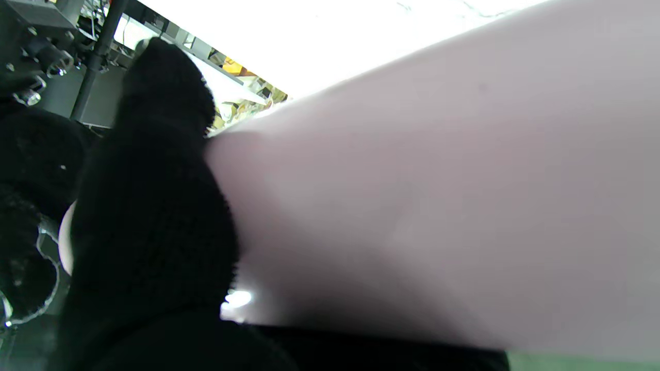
- From the camera, how far is the spot at (265,202) in centimeters?
- around 6.4 centimetres
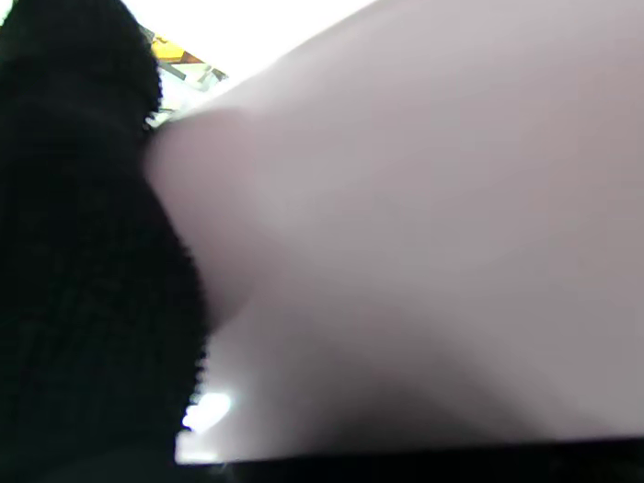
- From the camera, how far is the spot at (88,339) in centimeters?
- around 5.8 centimetres
